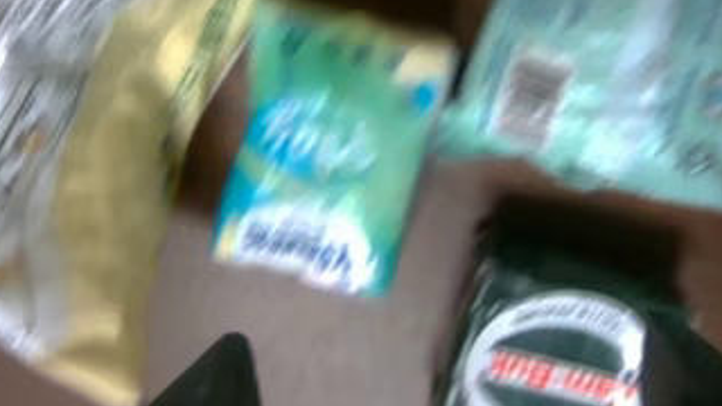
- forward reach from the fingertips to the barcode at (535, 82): 0.100 meters
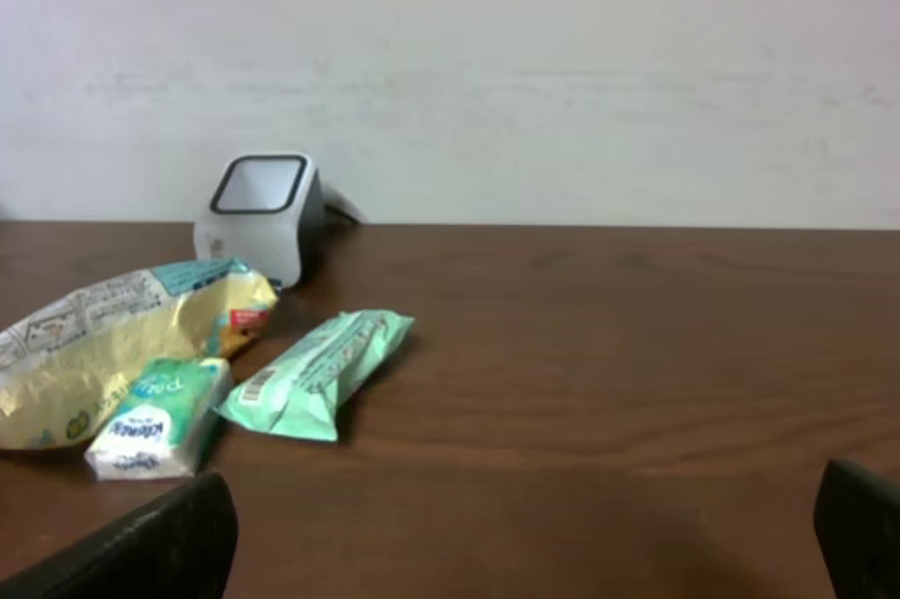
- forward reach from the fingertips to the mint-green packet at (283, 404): 0.203 meters
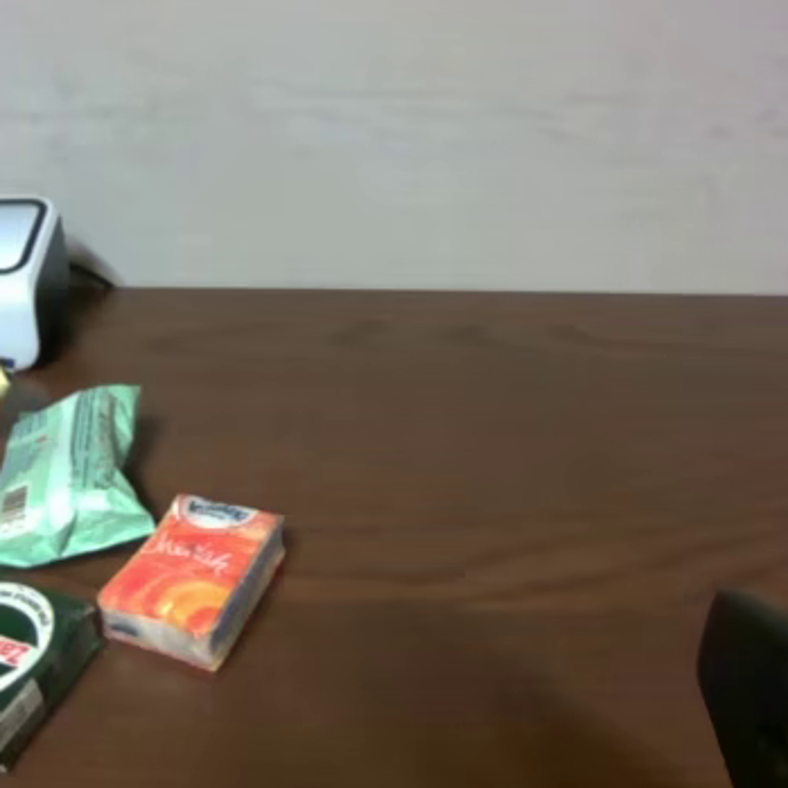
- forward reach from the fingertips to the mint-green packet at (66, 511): 0.205 meters
